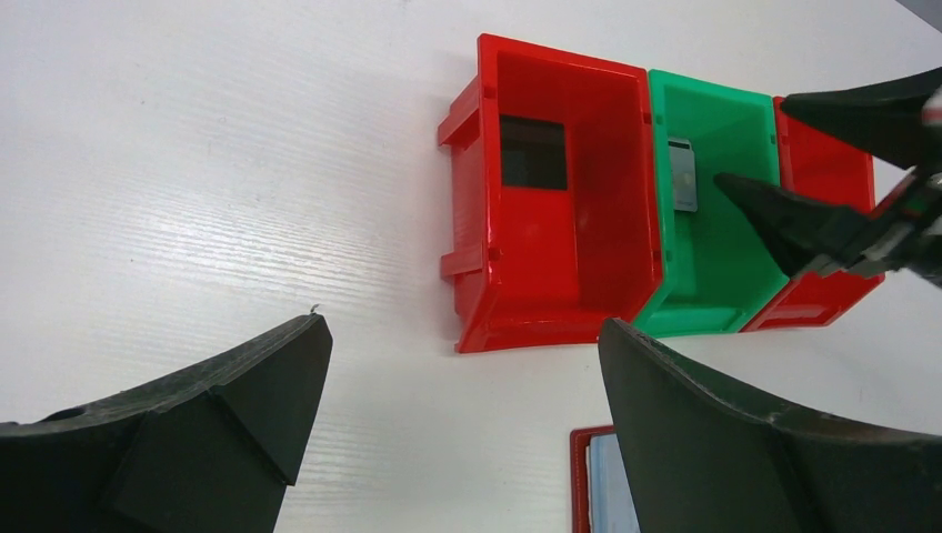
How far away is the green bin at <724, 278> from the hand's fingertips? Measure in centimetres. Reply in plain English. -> Measured at the fingertips, my distance to the green bin at <724, 278> is 31.2 centimetres.
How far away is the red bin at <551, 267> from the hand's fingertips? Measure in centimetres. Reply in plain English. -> Measured at the fingertips, my distance to the red bin at <551, 267> is 21.9 centimetres.
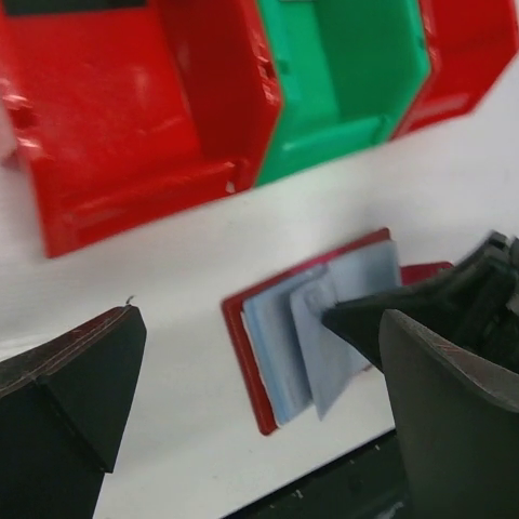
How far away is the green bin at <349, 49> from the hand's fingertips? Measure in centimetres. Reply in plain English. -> Measured at the fingertips, my distance to the green bin at <349, 49> is 24.7 centimetres.
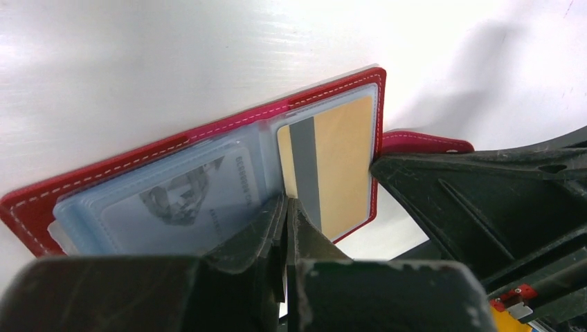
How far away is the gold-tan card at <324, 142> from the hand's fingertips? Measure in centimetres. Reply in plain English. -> Measured at the fingertips, my distance to the gold-tan card at <324, 142> is 3.5 centimetres.
